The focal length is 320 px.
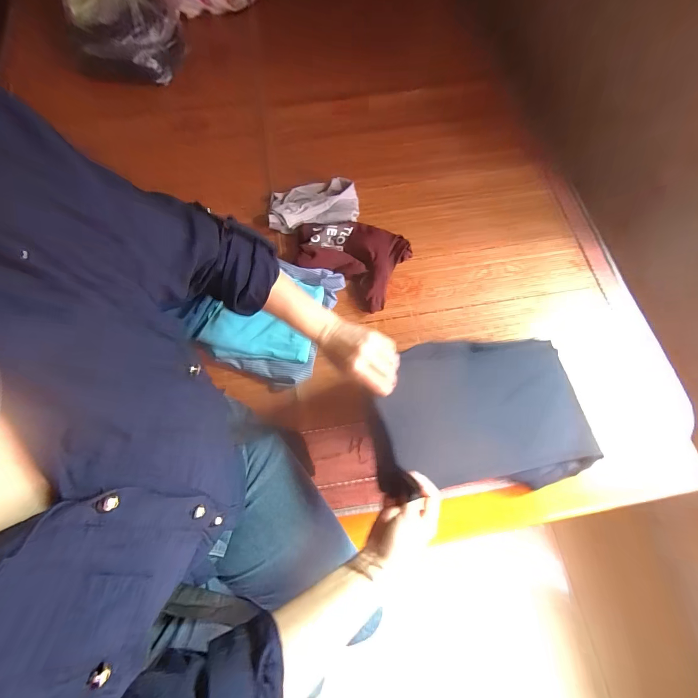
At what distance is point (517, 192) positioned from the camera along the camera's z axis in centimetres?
80.3

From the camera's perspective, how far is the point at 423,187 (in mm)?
813

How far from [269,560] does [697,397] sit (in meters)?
1.086

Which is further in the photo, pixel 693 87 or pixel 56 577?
pixel 693 87

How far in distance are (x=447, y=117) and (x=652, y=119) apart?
0.659 metres

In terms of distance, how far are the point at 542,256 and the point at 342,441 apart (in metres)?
0.609

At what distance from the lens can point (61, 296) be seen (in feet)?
0.610

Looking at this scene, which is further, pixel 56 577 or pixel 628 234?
pixel 628 234

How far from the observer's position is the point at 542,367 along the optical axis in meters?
0.596

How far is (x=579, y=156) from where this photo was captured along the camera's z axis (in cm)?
115.7

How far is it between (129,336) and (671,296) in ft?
3.741

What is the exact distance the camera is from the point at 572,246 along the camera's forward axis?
2.422 feet

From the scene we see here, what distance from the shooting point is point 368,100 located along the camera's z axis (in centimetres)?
90.6

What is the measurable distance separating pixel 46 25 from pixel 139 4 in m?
0.718

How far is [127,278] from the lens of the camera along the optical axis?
23.7 cm

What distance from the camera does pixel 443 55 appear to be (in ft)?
3.419

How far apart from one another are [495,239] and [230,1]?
113.7cm

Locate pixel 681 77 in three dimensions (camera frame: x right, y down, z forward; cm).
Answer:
(90.5, -74.0, 87.6)

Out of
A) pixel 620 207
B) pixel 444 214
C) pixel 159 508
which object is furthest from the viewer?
pixel 620 207

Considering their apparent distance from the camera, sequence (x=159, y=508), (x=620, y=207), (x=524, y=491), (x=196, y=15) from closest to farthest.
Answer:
(x=159, y=508) < (x=524, y=491) < (x=620, y=207) < (x=196, y=15)

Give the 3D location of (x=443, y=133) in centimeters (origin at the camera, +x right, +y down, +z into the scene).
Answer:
(26.0, -59.6, 88.7)

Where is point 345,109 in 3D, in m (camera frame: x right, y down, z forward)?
(-0.010, -0.667, 0.896)
